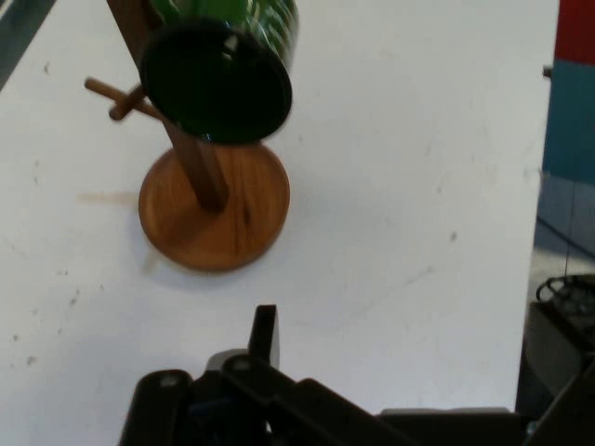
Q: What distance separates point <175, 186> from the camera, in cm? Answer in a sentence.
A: The z-distance from the camera to point <175, 186> is 56.8 centimetres.
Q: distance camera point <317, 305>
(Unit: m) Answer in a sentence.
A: Point <317, 305> is at a depth of 0.509 metres.
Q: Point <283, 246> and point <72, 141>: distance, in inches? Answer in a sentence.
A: A string stretched from point <283, 246> to point <72, 141> would measure 10.9 inches.
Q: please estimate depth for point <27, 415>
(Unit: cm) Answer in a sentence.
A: The range from the camera to point <27, 415> is 48.5 centimetres.
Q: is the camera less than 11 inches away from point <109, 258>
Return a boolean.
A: False
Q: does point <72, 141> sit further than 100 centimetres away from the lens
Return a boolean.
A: False
